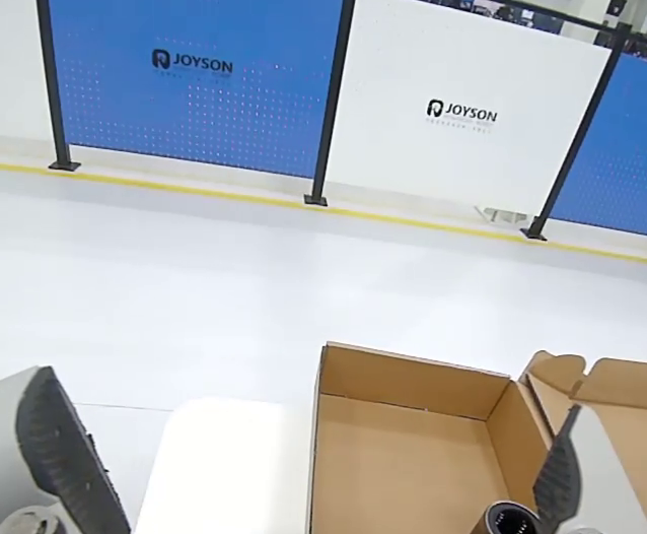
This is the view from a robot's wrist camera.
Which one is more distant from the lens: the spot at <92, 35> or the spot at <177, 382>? the spot at <92, 35>
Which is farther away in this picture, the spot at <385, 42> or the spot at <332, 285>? the spot at <385, 42>
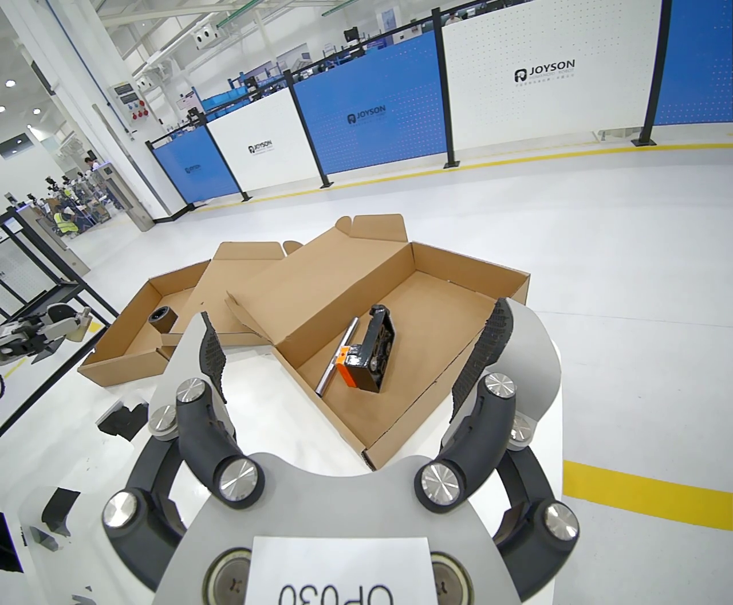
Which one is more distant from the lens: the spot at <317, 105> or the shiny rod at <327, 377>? the spot at <317, 105>
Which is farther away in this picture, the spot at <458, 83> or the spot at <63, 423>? the spot at <458, 83>
